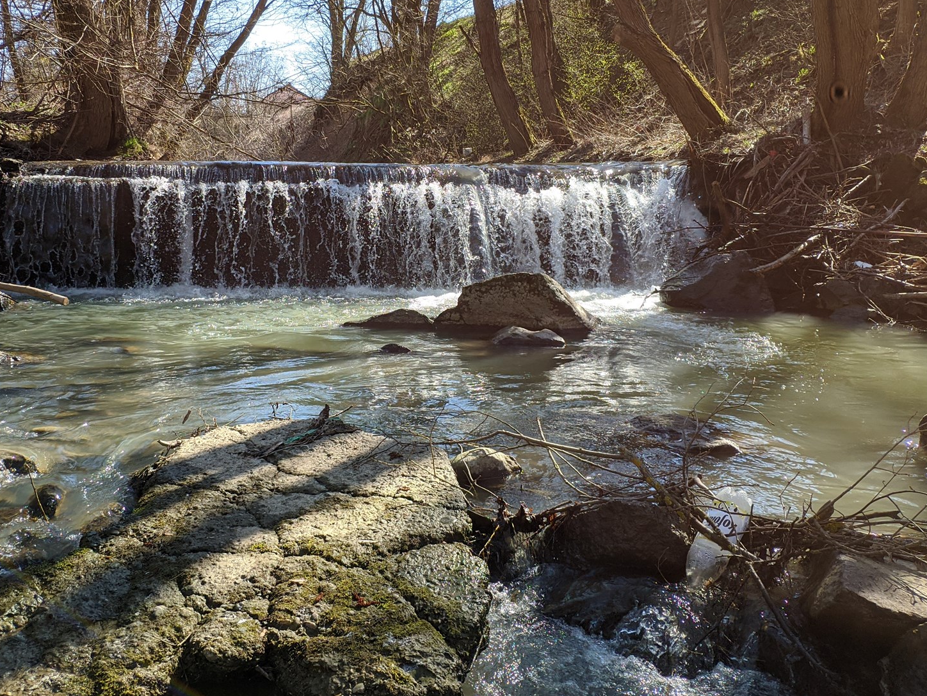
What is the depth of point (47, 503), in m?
3.209
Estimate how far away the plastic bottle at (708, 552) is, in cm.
275.4
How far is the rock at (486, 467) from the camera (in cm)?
332.6
